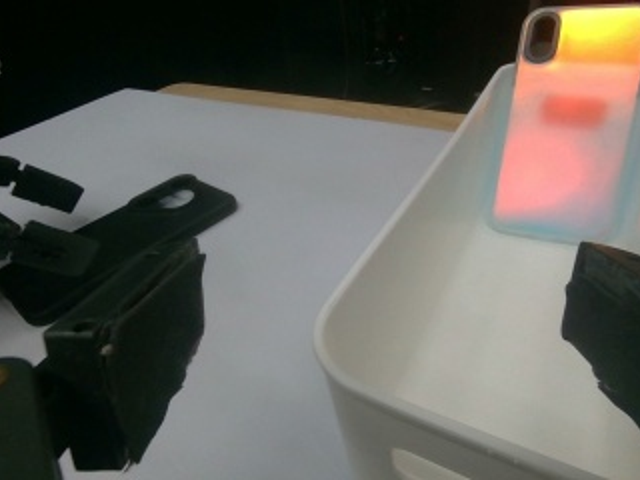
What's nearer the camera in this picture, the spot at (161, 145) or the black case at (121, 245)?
black case at (121, 245)
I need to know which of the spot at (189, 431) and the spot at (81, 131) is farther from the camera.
spot at (81, 131)
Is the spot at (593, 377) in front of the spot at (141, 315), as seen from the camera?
No.
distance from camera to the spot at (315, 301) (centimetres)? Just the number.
26.2
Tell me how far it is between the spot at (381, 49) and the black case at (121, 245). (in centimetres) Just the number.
181.3
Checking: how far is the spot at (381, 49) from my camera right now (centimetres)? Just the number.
187.4
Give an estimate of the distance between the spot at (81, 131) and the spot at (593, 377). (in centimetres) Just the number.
58.5
